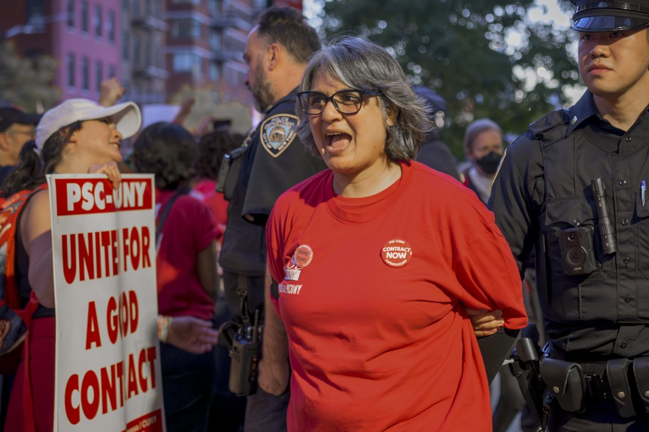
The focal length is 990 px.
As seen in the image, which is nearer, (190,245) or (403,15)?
(190,245)

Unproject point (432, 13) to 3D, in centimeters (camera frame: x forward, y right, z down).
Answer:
(2634, 287, -535)

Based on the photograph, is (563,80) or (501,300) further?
(563,80)

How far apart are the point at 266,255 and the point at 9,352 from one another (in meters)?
1.26

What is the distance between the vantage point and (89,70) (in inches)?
2745

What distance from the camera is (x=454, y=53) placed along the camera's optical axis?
84.2 ft

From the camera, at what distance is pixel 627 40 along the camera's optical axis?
3412 mm

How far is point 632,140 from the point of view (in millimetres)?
3434

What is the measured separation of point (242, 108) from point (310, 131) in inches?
334

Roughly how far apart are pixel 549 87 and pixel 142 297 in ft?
77.3

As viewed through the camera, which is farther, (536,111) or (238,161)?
(536,111)

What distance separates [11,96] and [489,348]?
44.9m

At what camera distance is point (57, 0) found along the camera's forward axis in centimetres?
6400

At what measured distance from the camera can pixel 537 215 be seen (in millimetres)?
3537

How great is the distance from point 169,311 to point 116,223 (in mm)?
1375

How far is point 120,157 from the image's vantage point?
4.48 meters

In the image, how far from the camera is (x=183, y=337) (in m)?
4.19

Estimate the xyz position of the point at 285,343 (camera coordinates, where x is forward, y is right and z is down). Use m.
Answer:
(3.52, -0.14, 0.46)

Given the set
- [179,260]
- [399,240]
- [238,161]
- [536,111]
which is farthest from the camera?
[536,111]

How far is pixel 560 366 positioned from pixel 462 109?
76.2 feet

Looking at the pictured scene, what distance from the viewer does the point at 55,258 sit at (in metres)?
3.39

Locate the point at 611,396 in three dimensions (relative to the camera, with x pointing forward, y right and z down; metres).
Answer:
(3.23, 0.95, 0.60)

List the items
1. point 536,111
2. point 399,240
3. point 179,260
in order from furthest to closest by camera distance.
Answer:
point 536,111
point 179,260
point 399,240
